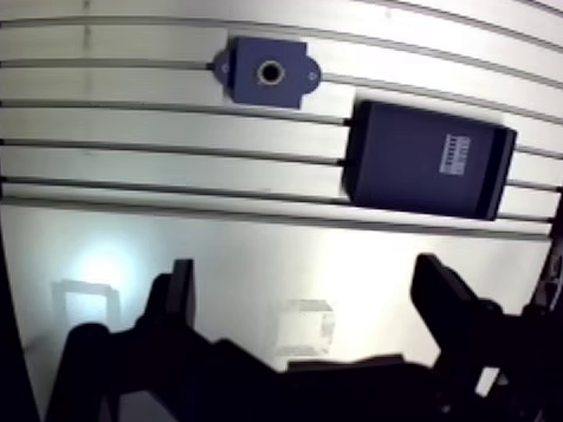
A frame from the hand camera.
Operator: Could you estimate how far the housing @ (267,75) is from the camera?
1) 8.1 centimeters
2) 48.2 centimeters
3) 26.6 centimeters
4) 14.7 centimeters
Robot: 2)
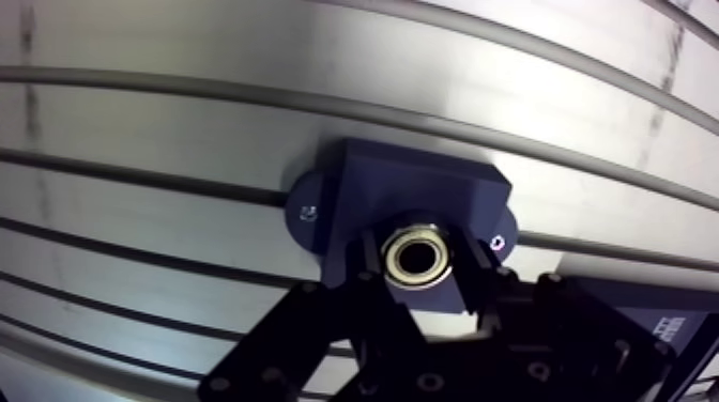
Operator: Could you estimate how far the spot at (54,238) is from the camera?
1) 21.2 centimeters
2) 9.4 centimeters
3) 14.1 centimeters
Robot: 1)
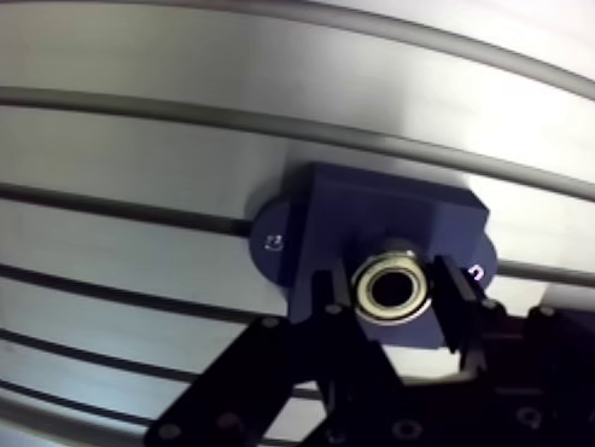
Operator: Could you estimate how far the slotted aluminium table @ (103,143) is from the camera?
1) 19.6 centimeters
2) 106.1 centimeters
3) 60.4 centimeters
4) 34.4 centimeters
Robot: 1)
